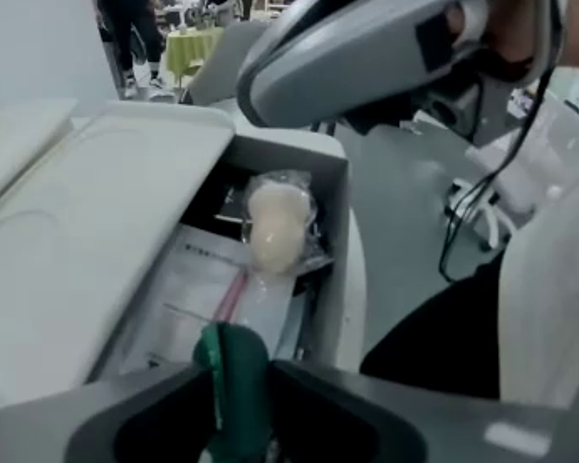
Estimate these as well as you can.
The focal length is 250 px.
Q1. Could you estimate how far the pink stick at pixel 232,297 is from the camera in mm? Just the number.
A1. 157

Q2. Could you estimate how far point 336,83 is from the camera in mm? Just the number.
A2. 77

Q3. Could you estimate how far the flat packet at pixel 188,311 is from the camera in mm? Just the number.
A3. 150

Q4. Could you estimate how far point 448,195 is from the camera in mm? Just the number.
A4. 1800

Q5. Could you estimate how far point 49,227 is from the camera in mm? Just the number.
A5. 113

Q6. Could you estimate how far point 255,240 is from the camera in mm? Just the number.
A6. 153

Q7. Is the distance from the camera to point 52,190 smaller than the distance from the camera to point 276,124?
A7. nope

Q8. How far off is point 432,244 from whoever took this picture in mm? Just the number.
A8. 1520

